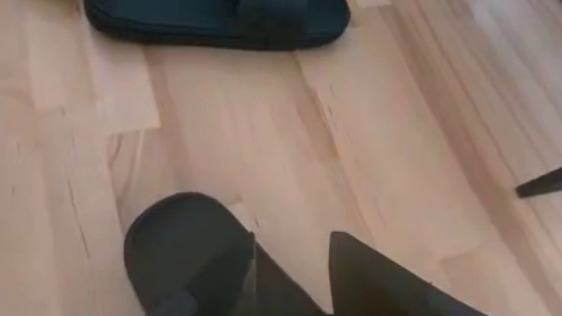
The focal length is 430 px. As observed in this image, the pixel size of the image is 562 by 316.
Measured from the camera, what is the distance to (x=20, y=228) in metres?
0.289

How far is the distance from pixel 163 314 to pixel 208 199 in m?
0.241

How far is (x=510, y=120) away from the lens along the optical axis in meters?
0.440

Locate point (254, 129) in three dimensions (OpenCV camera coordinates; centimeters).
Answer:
(-2.3, -2.4, 36.8)

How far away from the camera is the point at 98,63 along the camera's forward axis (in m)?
0.365

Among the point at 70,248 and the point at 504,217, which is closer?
the point at 70,248

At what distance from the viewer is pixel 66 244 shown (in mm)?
291

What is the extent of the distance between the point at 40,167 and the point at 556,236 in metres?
0.434

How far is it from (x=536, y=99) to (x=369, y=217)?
24.9 cm

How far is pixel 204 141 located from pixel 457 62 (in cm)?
28.4

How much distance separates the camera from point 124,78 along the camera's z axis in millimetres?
364

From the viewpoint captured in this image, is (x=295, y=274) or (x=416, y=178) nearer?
(x=295, y=274)

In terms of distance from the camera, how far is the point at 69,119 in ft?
1.099

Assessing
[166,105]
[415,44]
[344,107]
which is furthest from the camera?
[415,44]

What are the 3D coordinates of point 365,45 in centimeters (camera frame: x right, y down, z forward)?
(8.5, -11.4, 44.4)

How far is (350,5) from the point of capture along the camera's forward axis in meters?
0.467

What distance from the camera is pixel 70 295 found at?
0.907 ft

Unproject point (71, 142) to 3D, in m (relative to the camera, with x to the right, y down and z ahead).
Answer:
(-0.163, -0.012, 0.327)

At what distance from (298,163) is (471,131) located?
182mm

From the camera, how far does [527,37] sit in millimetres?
505

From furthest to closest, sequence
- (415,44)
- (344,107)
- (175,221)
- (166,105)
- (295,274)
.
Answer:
(415,44) → (344,107) → (166,105) → (295,274) → (175,221)

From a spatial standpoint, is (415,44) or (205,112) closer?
(205,112)

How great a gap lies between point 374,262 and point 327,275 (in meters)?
0.246
